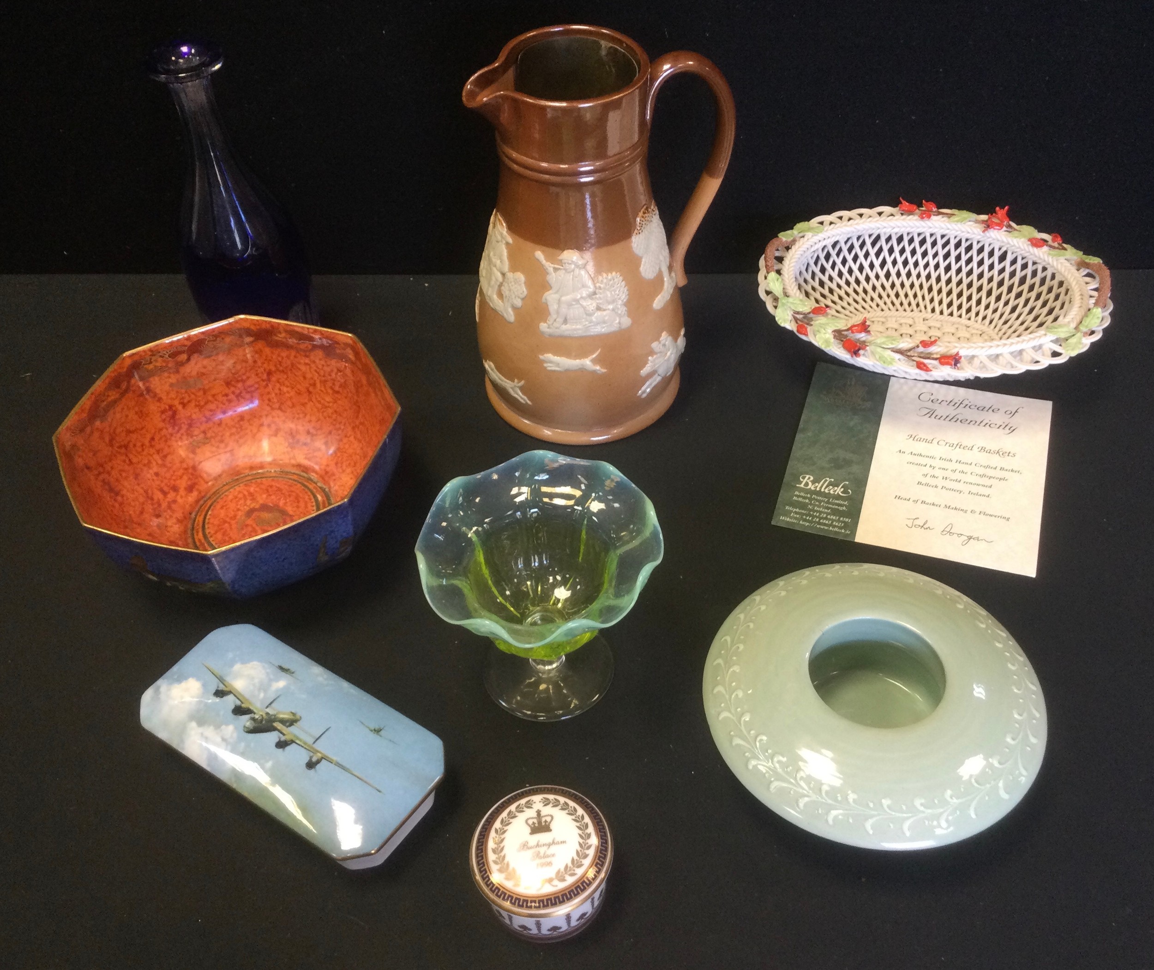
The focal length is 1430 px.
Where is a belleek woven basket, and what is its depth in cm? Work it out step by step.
Position in the image: (934, 291)
Edges: (757, 277), (1110, 309)
Span in the image = √((1110 - 757)² + (309 - 277)²) = 354 px
Actual span ≈ 21.8 cm
Depth = focal length · actual span / span in the image = 1430 · 21.8 / 354 = 88.1 cm
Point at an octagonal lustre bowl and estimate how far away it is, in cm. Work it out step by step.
Position in the image: (233, 455)
Edges: (67, 486), (399, 417)
Span in the image = √((399 - 67)² + (486 - 417)²) = 339 px
Actual span ≈ 19.5 cm
Depth = focal length · actual span / span in the image = 1430 · 19.5 / 339 = 82.3 cm
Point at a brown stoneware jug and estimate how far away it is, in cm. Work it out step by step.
Position in the image: (584, 233)
Edges: (580, 441), (587, 29)
Span in the image = √((587 - 580)² + (441 - 29)²) = 412 px
Actual span ≈ 21.9 cm
Depth = focal length · actual span / span in the image = 1430 · 21.9 / 412 = 76.0 cm
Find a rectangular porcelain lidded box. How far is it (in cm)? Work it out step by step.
Position in the image: (298, 743)
Edges: (169, 671), (423, 814)
Span in the image = √((423 - 169)² + (814 - 671)²) = 291 px
Actual span ≈ 13.7 cm
Depth = focal length · actual span / span in the image = 1430 · 13.7 / 291 = 67.3 cm
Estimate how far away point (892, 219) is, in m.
0.891
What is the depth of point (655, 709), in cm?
72.9
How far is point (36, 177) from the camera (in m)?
0.928
